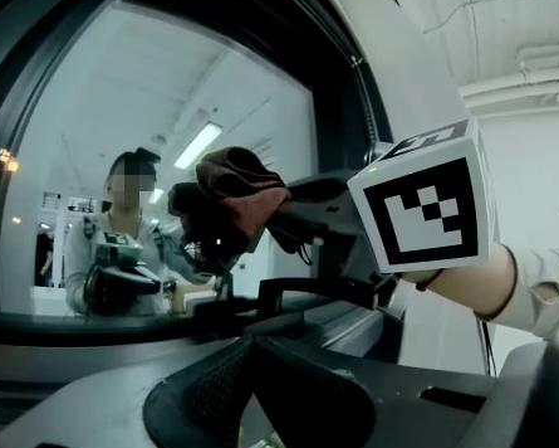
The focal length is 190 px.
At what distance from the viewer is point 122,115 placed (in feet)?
5.406

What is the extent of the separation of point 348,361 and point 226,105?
2.315 meters

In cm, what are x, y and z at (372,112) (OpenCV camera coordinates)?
(27.3, -32.0, 50.1)

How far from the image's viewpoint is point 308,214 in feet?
0.521

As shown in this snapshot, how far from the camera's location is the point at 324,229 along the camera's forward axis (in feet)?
0.492

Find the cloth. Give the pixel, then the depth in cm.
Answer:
[236, 181], 16.0 cm

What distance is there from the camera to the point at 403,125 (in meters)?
0.494

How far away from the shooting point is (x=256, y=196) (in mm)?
166

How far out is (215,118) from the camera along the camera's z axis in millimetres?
2026

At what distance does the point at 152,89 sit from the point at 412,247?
2.359 metres

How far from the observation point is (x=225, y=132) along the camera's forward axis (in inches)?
88.50

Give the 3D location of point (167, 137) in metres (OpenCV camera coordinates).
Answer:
(-1.424, -1.179, 2.146)

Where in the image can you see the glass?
(156, 112)

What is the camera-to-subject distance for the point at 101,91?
1.263 meters

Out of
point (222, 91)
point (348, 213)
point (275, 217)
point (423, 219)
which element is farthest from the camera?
point (222, 91)

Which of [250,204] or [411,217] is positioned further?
[250,204]

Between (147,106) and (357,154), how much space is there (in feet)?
7.545

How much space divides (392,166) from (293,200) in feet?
0.343

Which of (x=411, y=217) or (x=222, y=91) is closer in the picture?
(x=411, y=217)
